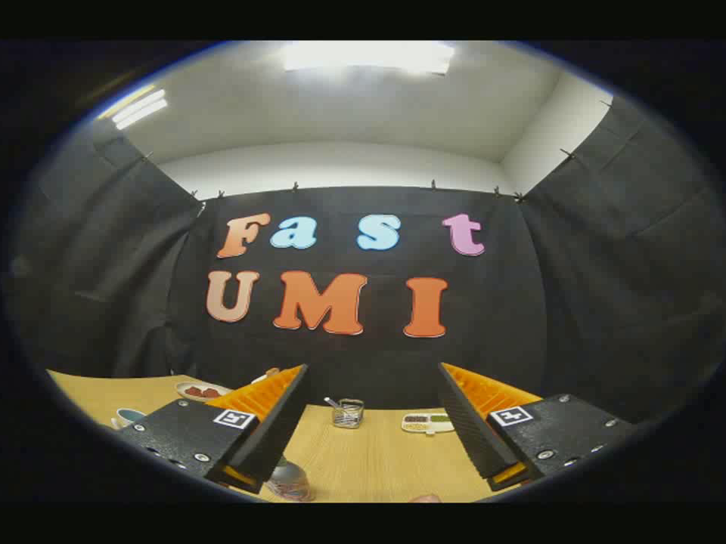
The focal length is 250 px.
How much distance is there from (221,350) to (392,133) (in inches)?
82.41

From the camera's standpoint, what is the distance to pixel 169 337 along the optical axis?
857mm

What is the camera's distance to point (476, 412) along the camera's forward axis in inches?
3.19

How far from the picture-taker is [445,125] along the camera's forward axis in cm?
162.6

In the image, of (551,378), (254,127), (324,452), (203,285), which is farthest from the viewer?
(254,127)

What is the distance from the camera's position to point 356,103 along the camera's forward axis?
1.473 meters

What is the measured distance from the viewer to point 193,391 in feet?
2.164

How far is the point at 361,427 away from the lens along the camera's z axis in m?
0.622

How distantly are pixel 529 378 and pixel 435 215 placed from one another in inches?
37.58

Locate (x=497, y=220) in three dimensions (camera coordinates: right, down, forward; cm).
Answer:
(65.8, -29.8, 106.2)

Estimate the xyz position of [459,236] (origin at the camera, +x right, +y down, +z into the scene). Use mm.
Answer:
(431, -188, 1042)

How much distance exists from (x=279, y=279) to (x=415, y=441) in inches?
33.64

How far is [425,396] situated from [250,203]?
1.309 metres

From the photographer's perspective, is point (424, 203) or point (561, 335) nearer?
point (561, 335)

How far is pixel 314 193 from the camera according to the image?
115.4 centimetres

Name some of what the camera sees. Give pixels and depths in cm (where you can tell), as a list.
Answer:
- bottle (290, 480)
- small plate (201, 391): 68.0 cm
- small wire basket (349, 414)
- wooden worktop (373, 460): 41.3 cm
- cup (128, 417)
- flat dish (428, 423): 63.4 cm

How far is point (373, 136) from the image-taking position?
1.785 metres

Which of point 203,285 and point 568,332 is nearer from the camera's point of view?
point 568,332
